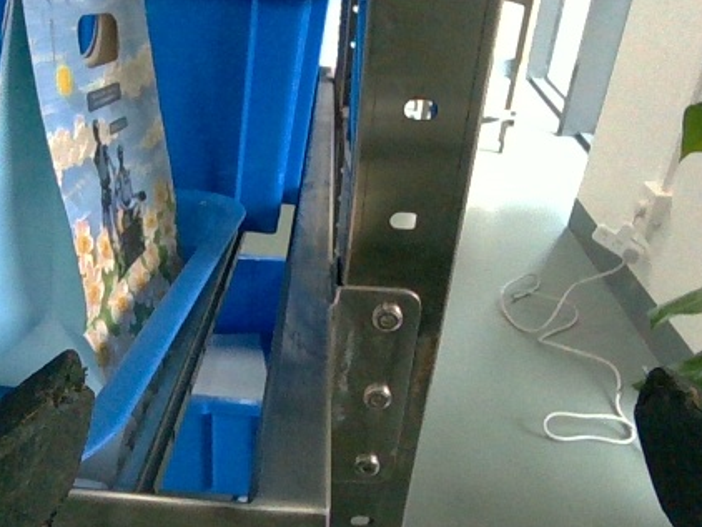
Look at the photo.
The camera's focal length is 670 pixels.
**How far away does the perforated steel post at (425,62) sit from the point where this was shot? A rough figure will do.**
25 centimetres

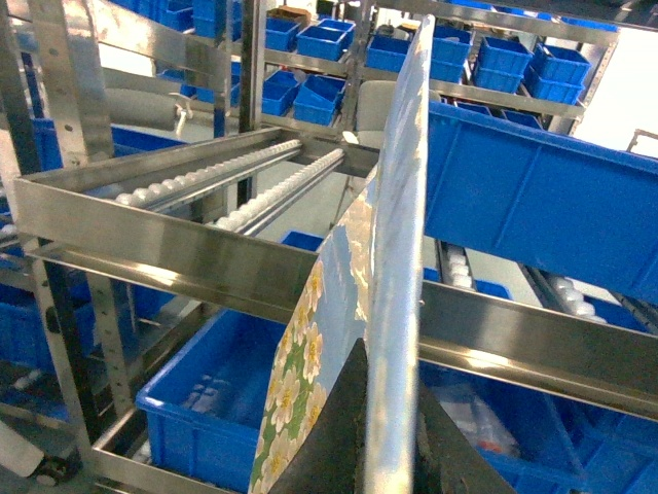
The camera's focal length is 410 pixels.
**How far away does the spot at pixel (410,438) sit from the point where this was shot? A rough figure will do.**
7 centimetres

